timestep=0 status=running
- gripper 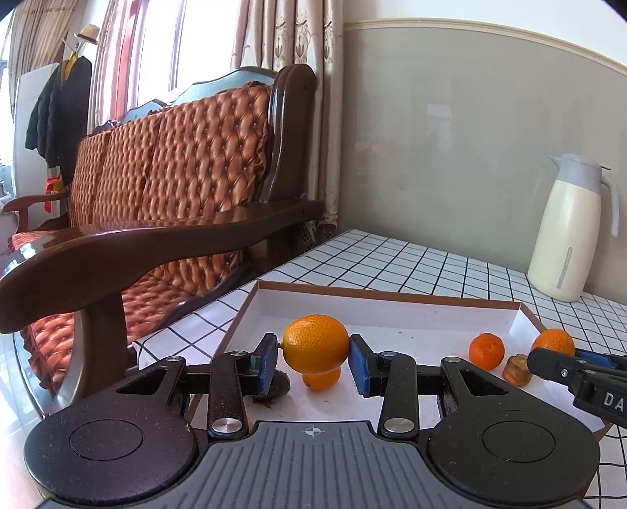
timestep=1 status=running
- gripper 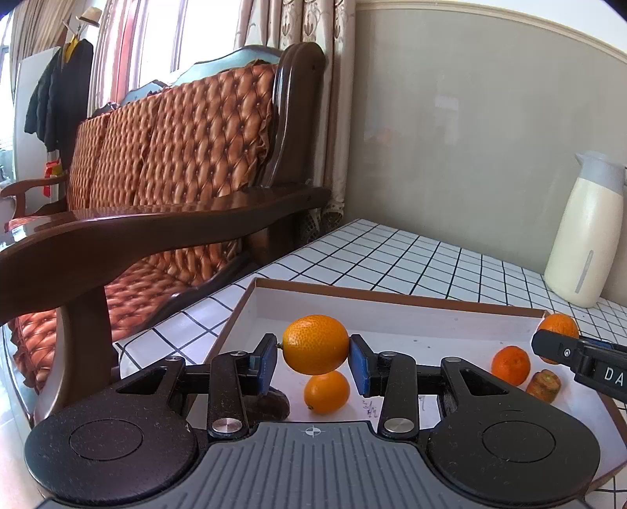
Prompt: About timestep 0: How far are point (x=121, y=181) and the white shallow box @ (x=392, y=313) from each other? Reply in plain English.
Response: About 105.3 centimetres apart.

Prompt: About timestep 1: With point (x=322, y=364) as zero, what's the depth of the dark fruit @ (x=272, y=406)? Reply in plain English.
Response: Something like 3.8 centimetres.

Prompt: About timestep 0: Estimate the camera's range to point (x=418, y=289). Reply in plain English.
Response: It's 42.6 centimetres away.

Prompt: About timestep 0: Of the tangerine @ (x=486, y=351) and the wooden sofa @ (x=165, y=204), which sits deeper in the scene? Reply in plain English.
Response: The wooden sofa, I'd say.

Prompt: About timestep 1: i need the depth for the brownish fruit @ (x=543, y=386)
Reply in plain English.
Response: I'd say 18.5 centimetres.

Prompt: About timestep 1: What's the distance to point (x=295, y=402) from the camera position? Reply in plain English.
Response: The camera is 20.1 centimetres from point (x=295, y=402).

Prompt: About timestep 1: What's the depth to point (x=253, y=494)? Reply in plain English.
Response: 4.0 centimetres, roughly.

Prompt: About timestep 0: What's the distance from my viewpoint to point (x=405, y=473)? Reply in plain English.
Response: Around 4.5 centimetres.

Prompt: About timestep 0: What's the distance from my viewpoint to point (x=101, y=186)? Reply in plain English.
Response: 100.0 centimetres or so.

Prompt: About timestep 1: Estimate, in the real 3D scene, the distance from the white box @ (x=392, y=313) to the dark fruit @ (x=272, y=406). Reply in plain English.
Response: It comes to 15.1 centimetres.

